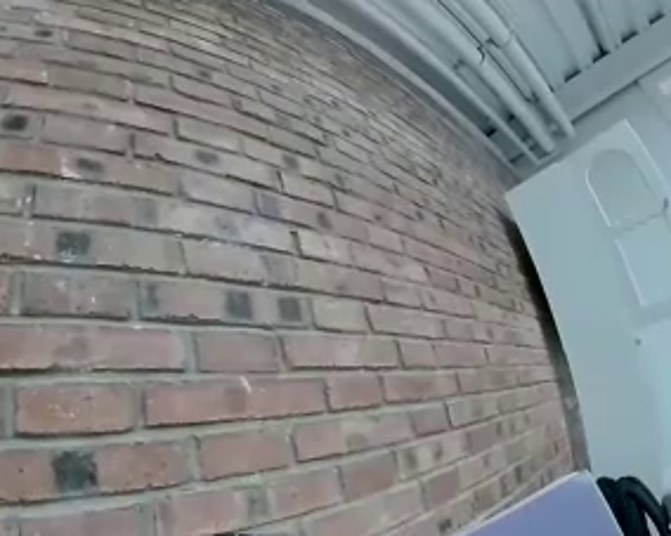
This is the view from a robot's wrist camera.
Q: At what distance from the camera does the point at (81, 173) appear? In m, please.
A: The distance from the camera to the point at (81, 173) is 0.361 metres.
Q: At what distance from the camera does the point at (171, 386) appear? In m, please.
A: The distance from the camera to the point at (171, 386) is 0.316 metres.
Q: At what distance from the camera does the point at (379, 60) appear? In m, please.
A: The distance from the camera to the point at (379, 60) is 1.476 metres.
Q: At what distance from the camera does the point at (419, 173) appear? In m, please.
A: The distance from the camera to the point at (419, 173) is 1.059 metres.
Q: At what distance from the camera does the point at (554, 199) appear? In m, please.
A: The distance from the camera to the point at (554, 199) is 1.330 metres.
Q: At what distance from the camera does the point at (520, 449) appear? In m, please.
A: The distance from the camera to the point at (520, 449) is 0.804 metres.
